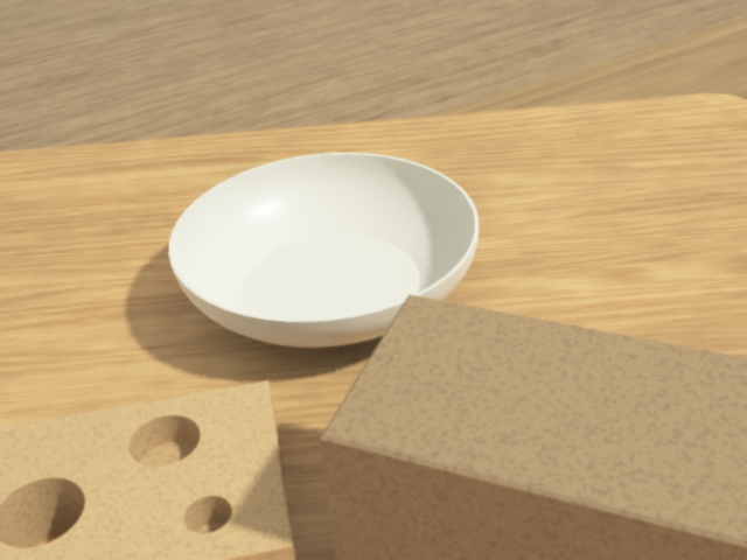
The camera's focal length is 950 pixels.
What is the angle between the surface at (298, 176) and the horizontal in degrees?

70°.

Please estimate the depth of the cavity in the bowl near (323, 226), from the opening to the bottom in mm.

23 mm.

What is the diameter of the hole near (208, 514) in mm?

11 mm.

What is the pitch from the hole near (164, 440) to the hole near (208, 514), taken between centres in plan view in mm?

29 mm.

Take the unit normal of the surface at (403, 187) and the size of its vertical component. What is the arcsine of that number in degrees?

29°.

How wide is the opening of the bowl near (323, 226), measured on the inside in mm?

97 mm.

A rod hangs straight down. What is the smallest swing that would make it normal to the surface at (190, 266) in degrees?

54°.

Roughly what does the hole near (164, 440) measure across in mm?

18 mm.

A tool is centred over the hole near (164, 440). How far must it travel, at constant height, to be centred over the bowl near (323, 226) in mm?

94 mm.

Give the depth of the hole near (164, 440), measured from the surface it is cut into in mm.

9 mm.

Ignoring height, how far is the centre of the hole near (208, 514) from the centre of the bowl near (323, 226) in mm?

114 mm.

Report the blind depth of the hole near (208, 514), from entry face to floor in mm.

9 mm.

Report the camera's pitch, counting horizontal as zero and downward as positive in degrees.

35°.

